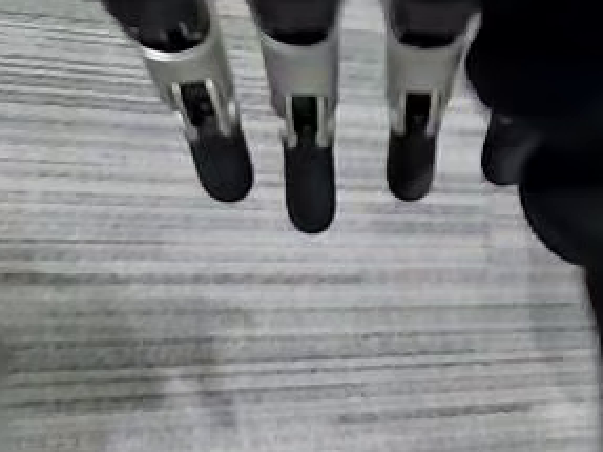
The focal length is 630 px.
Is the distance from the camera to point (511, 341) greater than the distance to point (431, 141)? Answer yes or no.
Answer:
yes
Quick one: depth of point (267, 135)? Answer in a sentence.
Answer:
The image puts point (267, 135) at a depth of 59.2 centimetres.
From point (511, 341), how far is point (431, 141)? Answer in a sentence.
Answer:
The vector from point (511, 341) to point (431, 141) has a length of 48.6 centimetres.
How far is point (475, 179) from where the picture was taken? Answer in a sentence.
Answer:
The distance between the lens and point (475, 179) is 62.6 centimetres.
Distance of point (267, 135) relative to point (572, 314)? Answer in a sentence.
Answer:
A string stretched from point (572, 314) to point (267, 135) would measure 34.9 centimetres.
